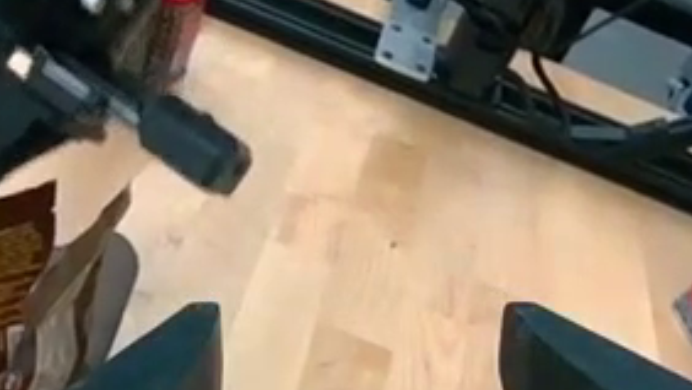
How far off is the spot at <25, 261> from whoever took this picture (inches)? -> That's 12.4 in.
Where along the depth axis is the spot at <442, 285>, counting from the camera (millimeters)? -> Estimated at 537 mm.
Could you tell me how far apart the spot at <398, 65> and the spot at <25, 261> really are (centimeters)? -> Around 44.4 cm.
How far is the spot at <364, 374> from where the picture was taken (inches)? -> The spot at <364, 374> sits about 18.0 in away.
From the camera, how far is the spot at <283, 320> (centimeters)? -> Approximately 46.5 cm.
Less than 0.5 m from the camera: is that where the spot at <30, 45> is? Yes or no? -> yes
